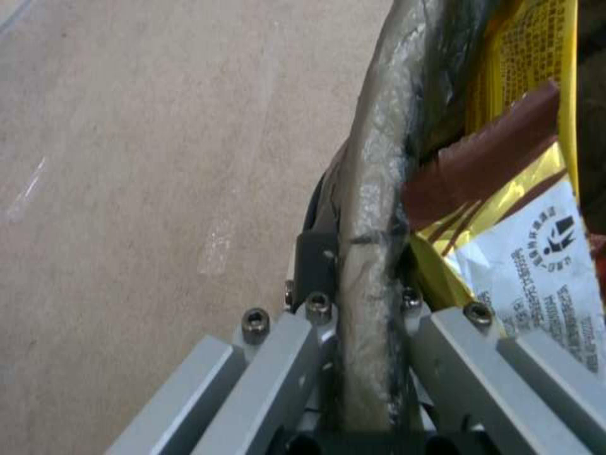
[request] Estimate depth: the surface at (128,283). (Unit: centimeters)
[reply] The camera is separated from the surface at (128,283) by 49.3 centimeters.
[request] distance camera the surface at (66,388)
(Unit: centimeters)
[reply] Seen from the camera, the surface at (66,388) lies at a depth of 44.1 centimeters.
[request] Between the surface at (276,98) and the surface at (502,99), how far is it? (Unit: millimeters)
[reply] The straight-line distance between the surface at (502,99) and the surface at (276,98) is 523 millimeters.
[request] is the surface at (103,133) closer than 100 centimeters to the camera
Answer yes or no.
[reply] Yes.
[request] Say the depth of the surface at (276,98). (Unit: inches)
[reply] From the viewpoint of this photo, the surface at (276,98) is 24.3 inches away.
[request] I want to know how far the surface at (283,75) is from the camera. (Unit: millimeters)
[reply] The depth of the surface at (283,75) is 644 millimeters.
